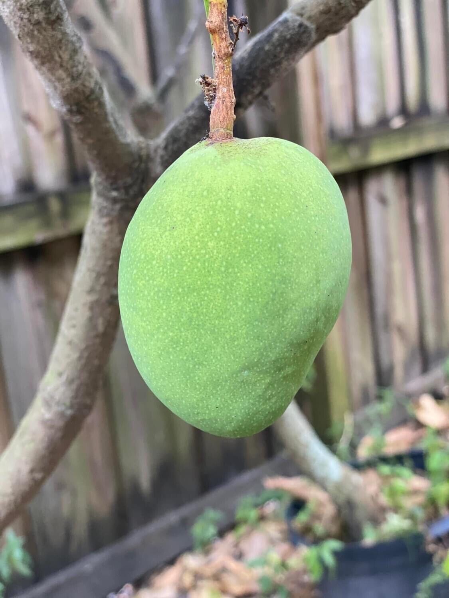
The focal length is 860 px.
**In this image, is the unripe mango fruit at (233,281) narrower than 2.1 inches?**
no

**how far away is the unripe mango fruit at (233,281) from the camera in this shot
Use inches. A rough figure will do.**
Looking through the camera, the unripe mango fruit at (233,281) is about 13 inches away.

